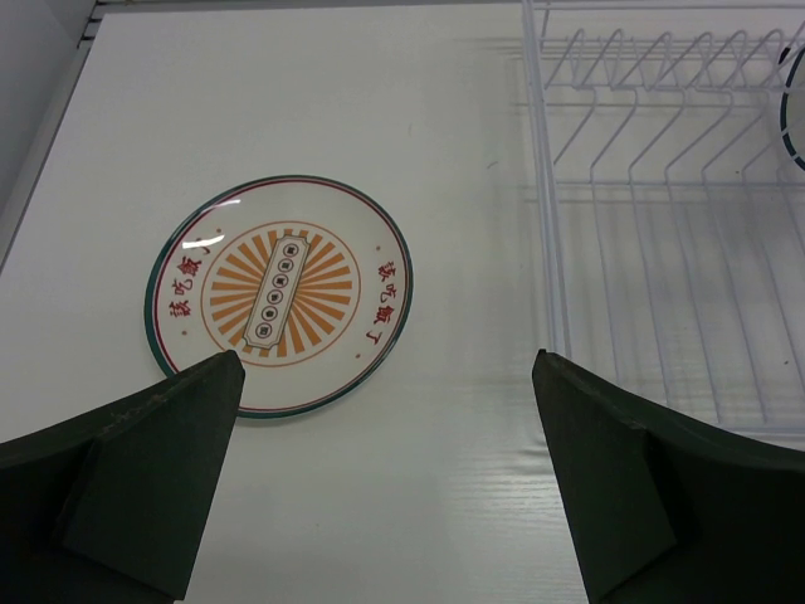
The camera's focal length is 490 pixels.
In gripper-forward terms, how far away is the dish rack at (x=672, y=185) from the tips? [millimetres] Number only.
262
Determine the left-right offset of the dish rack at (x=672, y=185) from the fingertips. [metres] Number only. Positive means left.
-0.236
